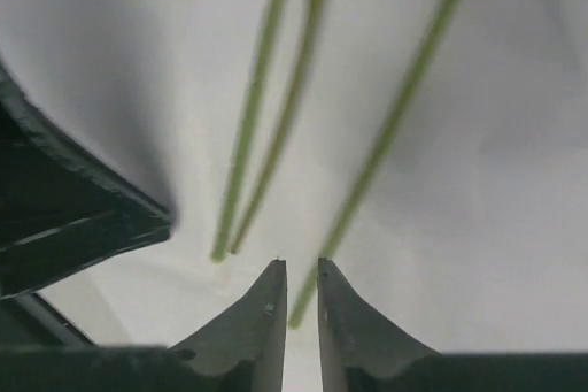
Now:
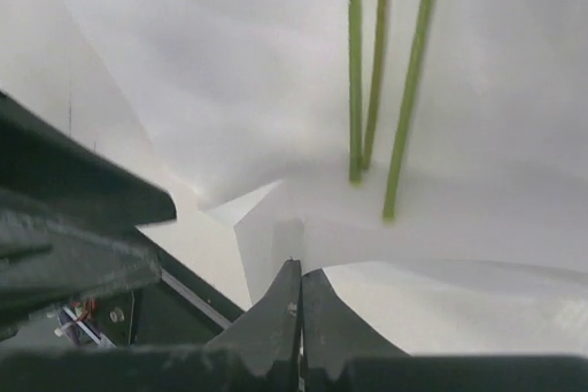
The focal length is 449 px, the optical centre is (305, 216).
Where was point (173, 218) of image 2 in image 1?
moved
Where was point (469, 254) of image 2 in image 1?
hidden
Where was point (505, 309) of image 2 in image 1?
out of view
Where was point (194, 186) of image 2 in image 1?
hidden
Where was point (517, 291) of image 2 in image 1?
out of view
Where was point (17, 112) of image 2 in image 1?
moved
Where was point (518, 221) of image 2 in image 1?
hidden
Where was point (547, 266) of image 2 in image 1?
out of view
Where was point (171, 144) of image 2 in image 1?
hidden
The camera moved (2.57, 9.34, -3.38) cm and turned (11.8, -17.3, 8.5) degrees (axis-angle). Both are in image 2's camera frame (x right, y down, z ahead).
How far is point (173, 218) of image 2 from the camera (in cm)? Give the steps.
Same point in image 1: it moved, so can't triangulate
Estimated depth ≈ 19.2 cm
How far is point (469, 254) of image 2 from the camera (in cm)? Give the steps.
Same point in image 1: hidden, so can't triangulate
Estimated depth ≈ 21.3 cm
